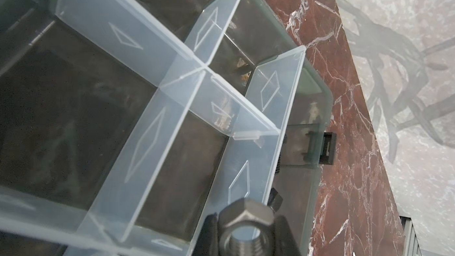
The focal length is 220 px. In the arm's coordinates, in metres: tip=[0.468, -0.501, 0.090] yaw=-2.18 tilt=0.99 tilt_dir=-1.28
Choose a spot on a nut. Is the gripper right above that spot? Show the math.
Nut: pixel (243, 254)
Spot straight below the gripper: (178, 209)
Offset right in the image ≈ -0.010 m (as if seen from straight overhead; perspective puts the point's pixel right of the landing spot)
Offset up in the image ≈ -0.005 m
Image right, in the arm's axes = (cos(yaw), sin(yaw)) = (cos(-2.18), sin(-2.18)) = (-0.572, -0.820)
Image up, in the arm's axes = (-sin(yaw), cos(yaw)) = (0.820, -0.572)
Move = offset right · image right + offset up · image up = -0.010 · (-0.572, -0.820) + (-0.005) · (0.820, -0.572) = (0.002, 0.011) m
Target = tip + move = (0.468, -0.501) + (0.002, 0.011) = (0.470, -0.490) m
Length of the move = √(0.002² + 0.011²) = 0.011 m
Lined up (within 0.02 m)? 0.011 < 0.02, so yes
